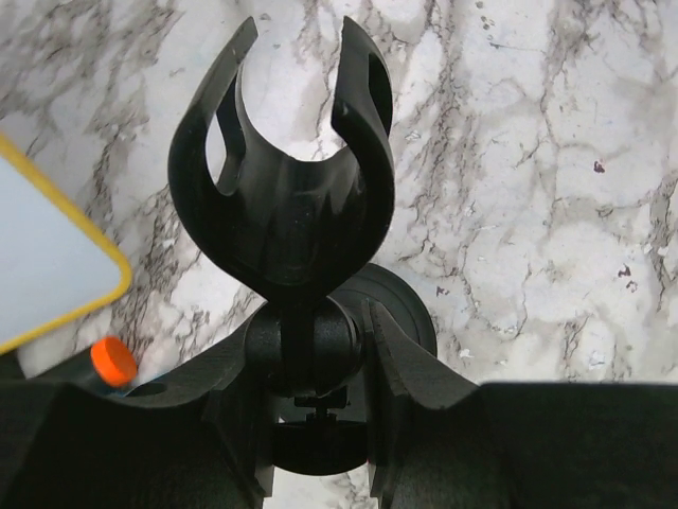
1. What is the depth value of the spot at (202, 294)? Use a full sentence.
The distance from the camera to the spot at (202, 294) is 0.289 m.
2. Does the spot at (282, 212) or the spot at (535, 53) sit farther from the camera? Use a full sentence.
Of the spot at (282, 212) and the spot at (535, 53), the camera is farther from the spot at (535, 53).
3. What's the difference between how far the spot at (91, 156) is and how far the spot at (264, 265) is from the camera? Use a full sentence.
The front-to-back separation from the spot at (264, 265) back to the spot at (91, 156) is 0.220 m.
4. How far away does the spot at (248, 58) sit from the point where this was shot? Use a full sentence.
Relative to the camera, the spot at (248, 58) sits at a depth of 0.310 m.
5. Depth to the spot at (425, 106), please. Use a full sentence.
Relative to the camera, the spot at (425, 106) sits at a depth of 0.310 m.
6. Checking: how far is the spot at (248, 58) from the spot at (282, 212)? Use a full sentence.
The distance from the spot at (248, 58) to the spot at (282, 212) is 0.268 m.
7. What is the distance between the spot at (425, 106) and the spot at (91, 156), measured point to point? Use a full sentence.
Taking depth into account, the spot at (425, 106) and the spot at (91, 156) are 0.247 m apart.
